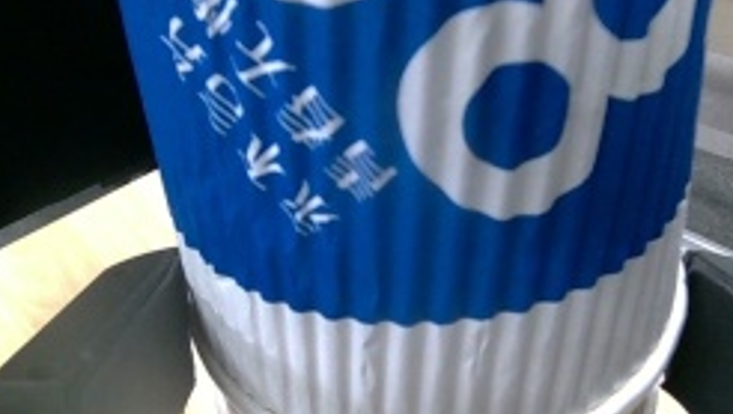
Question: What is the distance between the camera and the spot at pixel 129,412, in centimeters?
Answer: ~7.1 cm

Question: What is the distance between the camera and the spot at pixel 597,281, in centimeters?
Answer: ~5.8 cm

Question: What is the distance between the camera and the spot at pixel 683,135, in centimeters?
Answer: ~5.8 cm

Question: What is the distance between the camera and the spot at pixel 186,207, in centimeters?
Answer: ~6.3 cm

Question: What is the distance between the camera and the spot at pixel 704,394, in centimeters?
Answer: ~8.6 cm

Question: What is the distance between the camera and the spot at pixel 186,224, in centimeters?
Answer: ~6.5 cm

